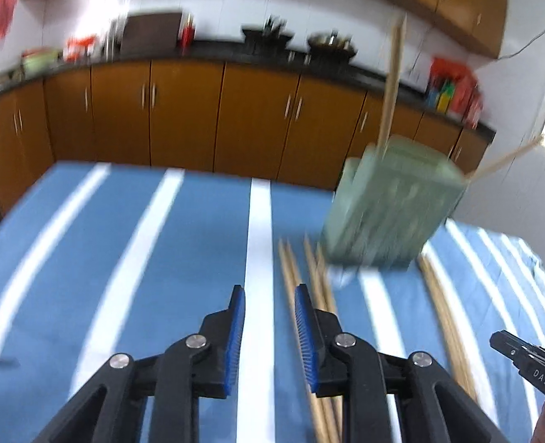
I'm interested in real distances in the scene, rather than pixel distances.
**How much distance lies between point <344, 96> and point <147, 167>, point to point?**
1.18 meters

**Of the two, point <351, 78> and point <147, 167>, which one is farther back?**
point <147, 167>

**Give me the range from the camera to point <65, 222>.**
0.25 meters

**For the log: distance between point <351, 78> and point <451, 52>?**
1.34 meters

